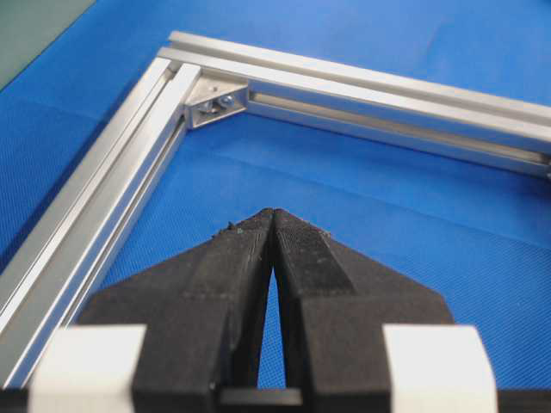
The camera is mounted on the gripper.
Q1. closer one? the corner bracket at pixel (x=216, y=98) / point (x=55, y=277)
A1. Between the corner bracket at pixel (x=216, y=98) and point (x=55, y=277), the one more in the foreground is point (x=55, y=277).

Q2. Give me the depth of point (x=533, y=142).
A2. From the lens, point (x=533, y=142) is about 0.296 metres away.

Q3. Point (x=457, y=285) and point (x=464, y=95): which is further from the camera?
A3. Comparing point (x=457, y=285) with point (x=464, y=95), the object at greater depth is point (x=464, y=95).

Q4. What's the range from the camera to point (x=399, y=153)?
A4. Along the camera's viewing axis, point (x=399, y=153) is 0.317 metres out.

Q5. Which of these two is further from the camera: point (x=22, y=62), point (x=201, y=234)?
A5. Of point (x=22, y=62) and point (x=201, y=234), the one with the larger depth is point (x=22, y=62).

